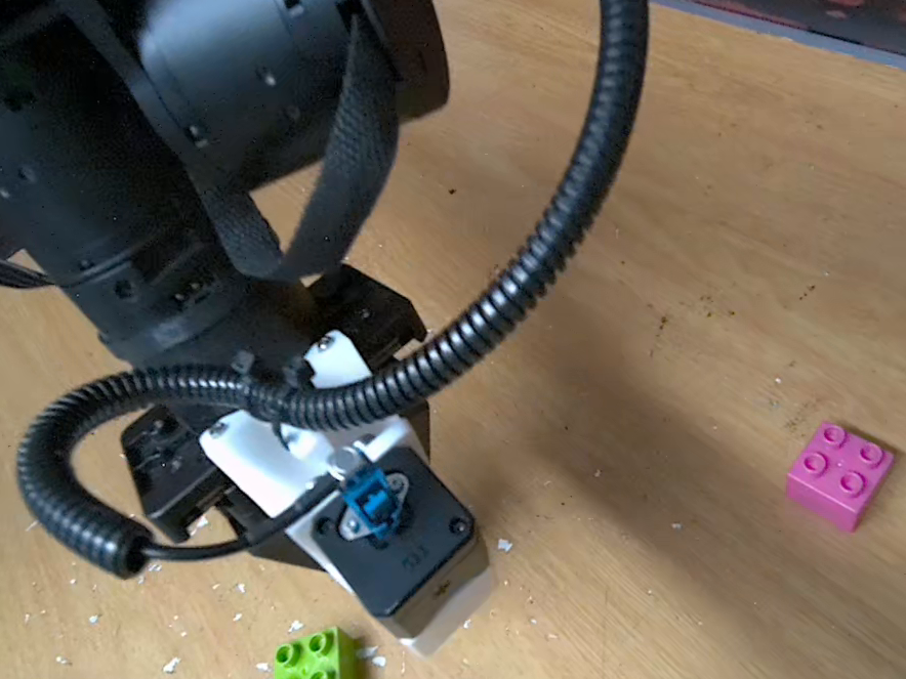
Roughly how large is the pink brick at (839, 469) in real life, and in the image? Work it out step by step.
Physical size ≈ 3.6 cm
Endpoints: (815, 511), (860, 435)
Size in the image = sqrt((860 - 815)^2 + (511 - 435)^2) = 88 px
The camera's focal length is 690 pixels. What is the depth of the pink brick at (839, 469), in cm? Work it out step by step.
Depth = focal length * physical size / size in the image = 690 * 3.6 / 88 = 28.2 cm
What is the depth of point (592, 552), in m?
0.322
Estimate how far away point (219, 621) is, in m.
0.356
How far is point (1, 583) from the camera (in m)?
0.412
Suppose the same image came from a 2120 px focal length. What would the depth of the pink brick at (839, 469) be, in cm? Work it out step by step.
Depth = focal length * physical size / size in the image = 2120 * 3.6 / 88 = 86.7 cm
